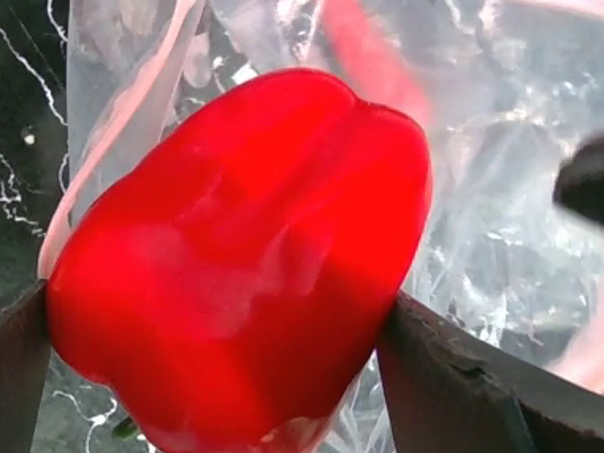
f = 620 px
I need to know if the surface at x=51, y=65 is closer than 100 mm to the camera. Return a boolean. False
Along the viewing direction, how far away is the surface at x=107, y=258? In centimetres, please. Approx. 12.3 cm.
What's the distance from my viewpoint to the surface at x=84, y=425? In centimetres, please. Approx. 31.3 cm.
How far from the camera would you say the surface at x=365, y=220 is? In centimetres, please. Approx. 12.8 cm.
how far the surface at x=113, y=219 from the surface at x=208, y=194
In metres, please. Approx. 0.021 m.
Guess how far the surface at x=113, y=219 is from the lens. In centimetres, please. Approx. 12.7 cm.
